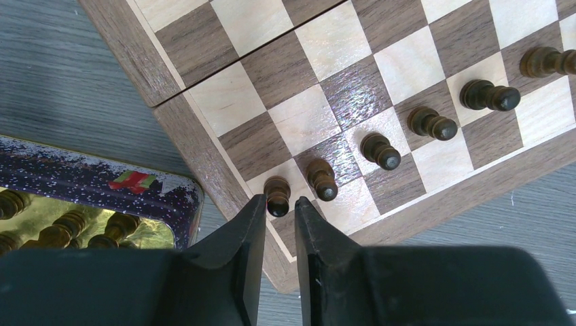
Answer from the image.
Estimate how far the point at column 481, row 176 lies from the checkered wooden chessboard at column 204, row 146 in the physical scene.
roughly 0.164 meters
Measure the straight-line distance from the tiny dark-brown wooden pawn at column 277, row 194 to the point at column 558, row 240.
roughly 0.230 meters
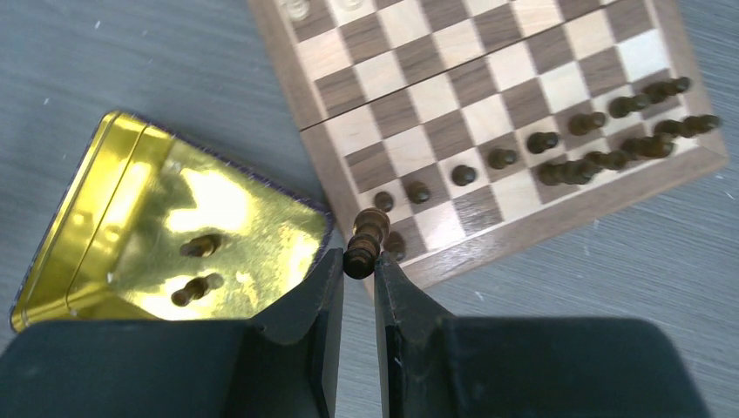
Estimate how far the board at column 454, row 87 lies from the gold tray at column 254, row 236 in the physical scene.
roughly 0.189 meters
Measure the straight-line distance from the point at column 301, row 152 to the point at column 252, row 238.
roughly 0.078 meters
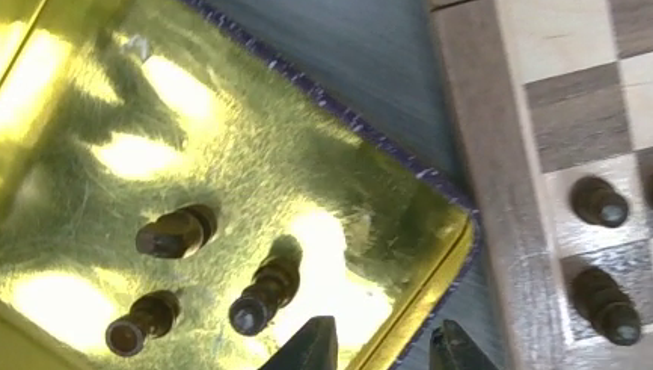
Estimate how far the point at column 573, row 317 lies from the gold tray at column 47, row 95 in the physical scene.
roughly 0.203 meters
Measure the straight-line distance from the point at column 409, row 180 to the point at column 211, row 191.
roughly 0.072 meters
